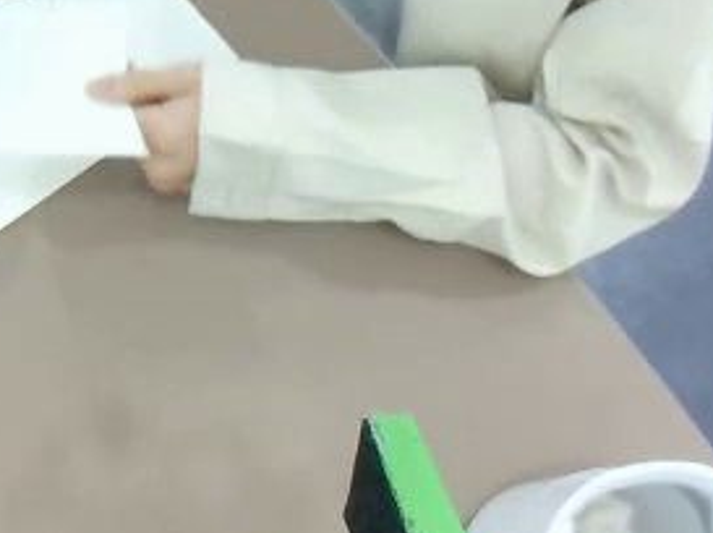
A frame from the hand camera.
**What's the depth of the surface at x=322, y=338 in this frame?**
around 57.8 cm

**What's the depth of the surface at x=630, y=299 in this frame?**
around 159.3 cm

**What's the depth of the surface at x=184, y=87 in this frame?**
around 52.2 cm

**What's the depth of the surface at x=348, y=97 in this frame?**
around 54.0 cm

